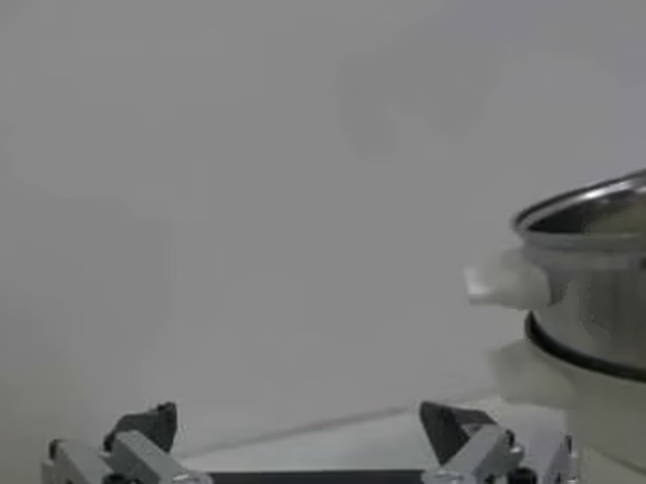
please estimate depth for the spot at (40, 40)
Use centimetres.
That's 64.7 centimetres.
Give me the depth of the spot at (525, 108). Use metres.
Around 0.646 metres.
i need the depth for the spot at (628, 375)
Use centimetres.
Somewhere near 30.8 centimetres.
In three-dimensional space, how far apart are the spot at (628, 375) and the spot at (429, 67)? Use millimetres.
Roughly 414 millimetres.
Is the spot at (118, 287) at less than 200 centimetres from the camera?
yep
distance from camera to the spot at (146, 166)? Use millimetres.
Roughly 660 millimetres.
